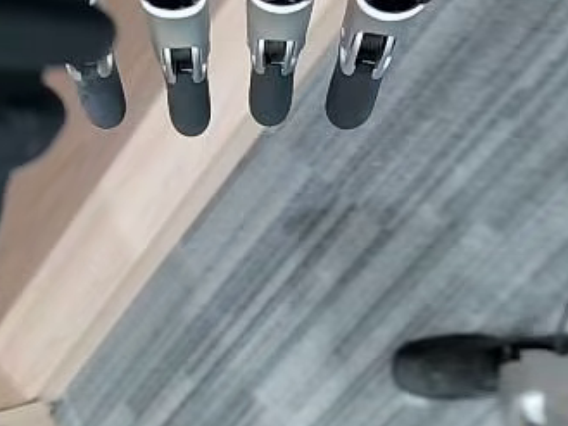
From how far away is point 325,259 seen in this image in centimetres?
64.4

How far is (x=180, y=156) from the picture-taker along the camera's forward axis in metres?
0.632

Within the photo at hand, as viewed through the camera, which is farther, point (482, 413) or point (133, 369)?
point (133, 369)

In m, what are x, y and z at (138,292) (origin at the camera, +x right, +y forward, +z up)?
(-0.190, 0.699, -0.105)

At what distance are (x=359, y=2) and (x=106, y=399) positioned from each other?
68.6 cm

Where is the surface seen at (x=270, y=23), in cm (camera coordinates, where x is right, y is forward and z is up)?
(-0.4, 15.3, 5.1)

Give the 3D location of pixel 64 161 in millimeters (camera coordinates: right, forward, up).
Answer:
(-280, 669, 69)

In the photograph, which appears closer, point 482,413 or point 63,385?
point 482,413

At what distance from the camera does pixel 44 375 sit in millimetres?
657

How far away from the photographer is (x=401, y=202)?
24.81 inches

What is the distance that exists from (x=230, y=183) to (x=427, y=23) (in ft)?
0.886

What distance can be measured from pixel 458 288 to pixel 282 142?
24.8 cm

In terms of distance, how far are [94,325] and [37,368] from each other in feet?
0.327

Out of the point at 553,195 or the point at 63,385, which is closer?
the point at 553,195

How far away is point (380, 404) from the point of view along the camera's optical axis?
0.613 meters

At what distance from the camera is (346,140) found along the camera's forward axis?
2.139 feet

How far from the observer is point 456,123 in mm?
625

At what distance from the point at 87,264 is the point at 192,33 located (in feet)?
1.875

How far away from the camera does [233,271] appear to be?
26.38 inches

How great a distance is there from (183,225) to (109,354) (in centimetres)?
21.0

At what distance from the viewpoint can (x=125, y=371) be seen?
694 millimetres
